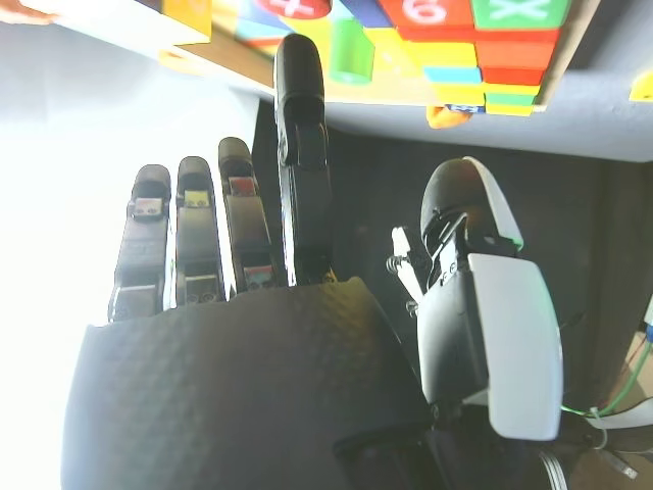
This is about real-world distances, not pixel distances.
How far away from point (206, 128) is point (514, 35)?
44.2 centimetres

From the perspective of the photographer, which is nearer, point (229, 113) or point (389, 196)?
point (229, 113)

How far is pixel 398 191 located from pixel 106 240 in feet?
1.932

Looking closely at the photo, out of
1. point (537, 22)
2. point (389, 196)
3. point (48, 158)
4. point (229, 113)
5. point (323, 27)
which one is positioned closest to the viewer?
point (537, 22)

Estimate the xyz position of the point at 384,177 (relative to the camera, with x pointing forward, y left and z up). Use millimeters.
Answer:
(770, -128, 183)

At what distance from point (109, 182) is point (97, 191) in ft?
0.061

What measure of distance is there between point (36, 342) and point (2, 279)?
9.0cm

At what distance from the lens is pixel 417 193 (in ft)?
2.472

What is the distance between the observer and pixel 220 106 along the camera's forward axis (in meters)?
0.474

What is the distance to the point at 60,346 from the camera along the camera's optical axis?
407mm

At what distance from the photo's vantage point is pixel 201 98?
45.1cm

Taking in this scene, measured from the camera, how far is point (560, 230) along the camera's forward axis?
2.263 feet

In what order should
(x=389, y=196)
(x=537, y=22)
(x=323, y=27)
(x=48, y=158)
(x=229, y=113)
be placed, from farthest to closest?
(x=389, y=196)
(x=229, y=113)
(x=48, y=158)
(x=323, y=27)
(x=537, y=22)

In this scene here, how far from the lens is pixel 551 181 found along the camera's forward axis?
67.1cm

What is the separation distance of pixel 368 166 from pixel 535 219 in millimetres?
389

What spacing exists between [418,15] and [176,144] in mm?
414

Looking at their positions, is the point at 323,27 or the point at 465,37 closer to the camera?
the point at 465,37

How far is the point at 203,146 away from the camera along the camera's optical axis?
1.553 feet

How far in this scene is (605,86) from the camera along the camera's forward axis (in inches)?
10.03

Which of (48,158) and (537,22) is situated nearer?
(537,22)

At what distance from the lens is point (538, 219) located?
69.4cm

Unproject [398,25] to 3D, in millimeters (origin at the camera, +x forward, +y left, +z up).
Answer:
(129, -28, 94)

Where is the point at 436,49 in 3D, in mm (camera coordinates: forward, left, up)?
(147, -49, 95)
